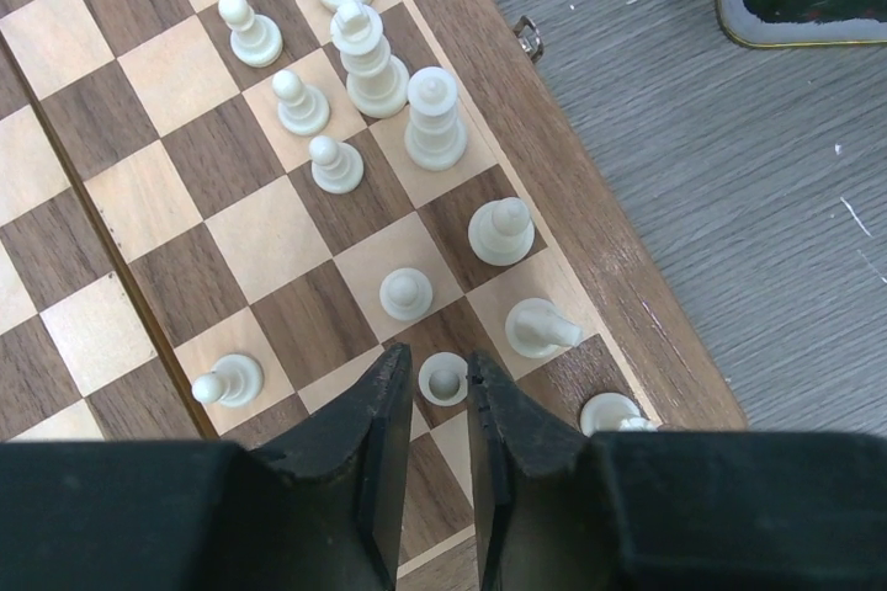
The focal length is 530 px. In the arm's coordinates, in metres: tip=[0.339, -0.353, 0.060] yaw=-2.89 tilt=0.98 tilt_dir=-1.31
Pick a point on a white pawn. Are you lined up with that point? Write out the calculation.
White pawn: at (335, 156)
Going straight down, the gripper lands at: (438, 362)
Error right in the image ≈ -0.027 m
Error up in the image ≈ 0.055 m
Image right, in the arm's axes = (cos(yaw), sin(yaw)) = (cos(-2.89), sin(-2.89)) = (-0.969, -0.249)
Image up, in the arm's axes = (-sin(yaw), cos(yaw)) = (0.249, -0.969)
Move = error right * image right + error up * image up = -0.027 * (-0.969, -0.249) + 0.055 * (0.249, -0.969) = (0.040, -0.047) m
Target = tip + move = (0.339, -0.353) + (0.040, -0.047) = (0.379, -0.400) m
Length of the move = sqrt(0.040^2 + (-0.047)^2) = 0.062 m
Lined up (within 0.02 m)? 0.062 >= 0.02, so no
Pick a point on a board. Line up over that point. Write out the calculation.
Board: at (26, 302)
Going straight down, the gripper lands at: (438, 362)
Error right in the image ≈ -0.130 m
Error up in the image ≈ 0.019 m
Image right, in the arm's axes = (cos(yaw), sin(yaw)) = (cos(-2.89), sin(-2.89)) = (-0.969, -0.249)
Image up, in the arm's axes = (-sin(yaw), cos(yaw)) = (0.249, -0.969)
Move = error right * image right + error up * image up = -0.130 * (-0.969, -0.249) + 0.019 * (0.249, -0.969) = (0.131, 0.014) m
Target = tip + move = (0.339, -0.353) + (0.131, 0.014) = (0.470, -0.339) m
Length of the move = sqrt(0.131^2 + 0.014^2) = 0.132 m
Already lined up (within 0.02 m)? 0.132 >= 0.02, so no
